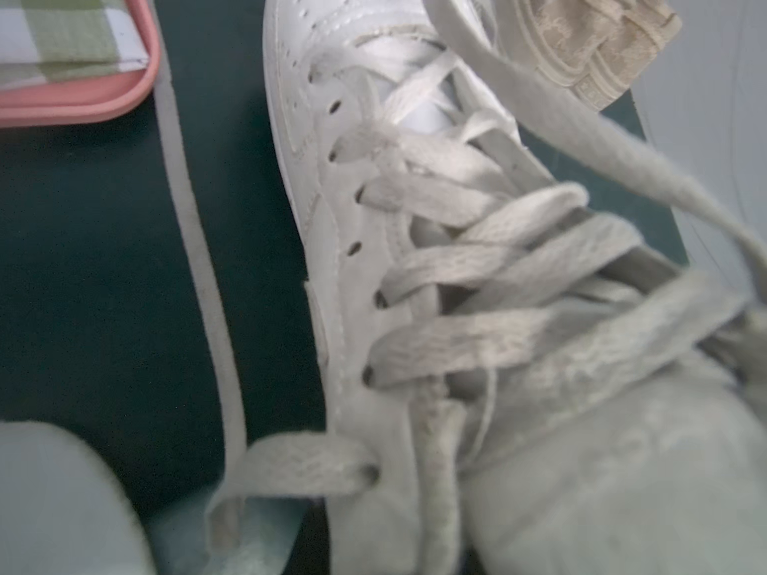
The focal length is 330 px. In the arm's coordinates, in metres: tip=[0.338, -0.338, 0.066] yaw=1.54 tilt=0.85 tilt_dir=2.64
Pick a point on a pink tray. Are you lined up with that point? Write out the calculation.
Pink tray: pixel (33, 111)
Where the gripper would land, going straight down: (294, 452)
Error right in the image: about -0.099 m
Error up in the image: about 0.108 m
Image right, in the arm's axes = (cos(yaw), sin(yaw)) = (cos(1.54), sin(1.54)) = (0.031, 1.000)
Image up, in the arm's axes = (-sin(yaw), cos(yaw)) = (-1.000, 0.031)
Move = error right * image right + error up * image up = -0.099 * (0.031, 1.000) + 0.108 * (-1.000, 0.031) = (-0.111, -0.096) m
Target = tip + move = (0.338, -0.338) + (-0.111, -0.096) = (0.227, -0.434) m
Length of the move = sqrt((-0.111)^2 + (-0.096)^2) = 0.147 m
Lined up (within 0.02 m)? 0.147 >= 0.02, so no
